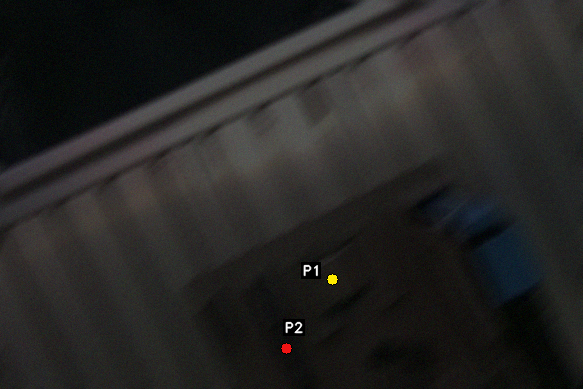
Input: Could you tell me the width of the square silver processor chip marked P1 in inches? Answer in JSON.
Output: {"value_in": 1.3}
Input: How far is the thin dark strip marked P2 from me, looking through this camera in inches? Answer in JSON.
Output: {"value_in": 13.9}
